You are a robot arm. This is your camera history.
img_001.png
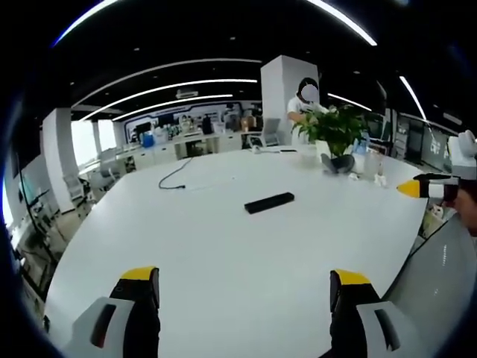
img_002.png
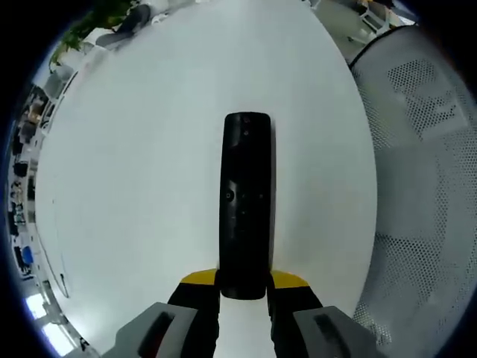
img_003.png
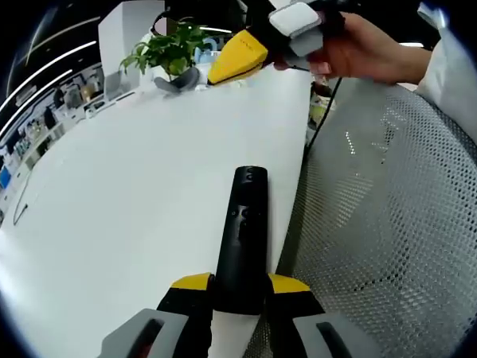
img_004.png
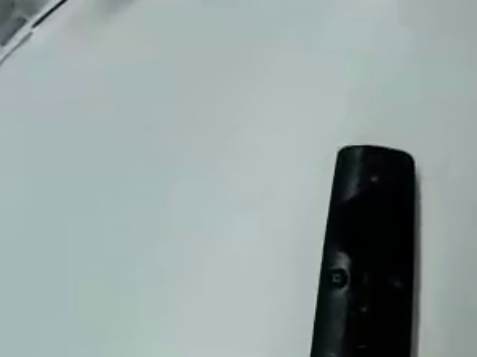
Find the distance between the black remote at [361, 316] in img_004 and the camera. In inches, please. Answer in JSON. {"estimate_in": 4.0}
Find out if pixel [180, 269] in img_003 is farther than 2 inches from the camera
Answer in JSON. {"estimate": true}
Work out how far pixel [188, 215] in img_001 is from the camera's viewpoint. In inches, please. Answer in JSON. {"estimate_in": 16.2}
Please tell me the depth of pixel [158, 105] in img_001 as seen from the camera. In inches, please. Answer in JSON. {"estimate_in": 179.8}
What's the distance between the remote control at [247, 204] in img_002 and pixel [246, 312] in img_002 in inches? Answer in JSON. {"estimate_in": 4.1}
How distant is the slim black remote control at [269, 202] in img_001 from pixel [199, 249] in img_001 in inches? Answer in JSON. {"estimate_in": 8.8}
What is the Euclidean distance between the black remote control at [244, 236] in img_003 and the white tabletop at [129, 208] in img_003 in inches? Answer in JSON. {"estimate_in": 5.7}
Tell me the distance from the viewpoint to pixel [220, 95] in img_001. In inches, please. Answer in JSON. {"estimate_in": 197.8}
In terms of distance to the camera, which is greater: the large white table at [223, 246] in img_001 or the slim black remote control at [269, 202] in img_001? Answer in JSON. {"estimate": "slim black remote control"}
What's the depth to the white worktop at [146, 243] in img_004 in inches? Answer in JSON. {"estimate_in": 6.9}
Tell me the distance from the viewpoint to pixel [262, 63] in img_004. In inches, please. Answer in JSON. {"estimate_in": 9.2}
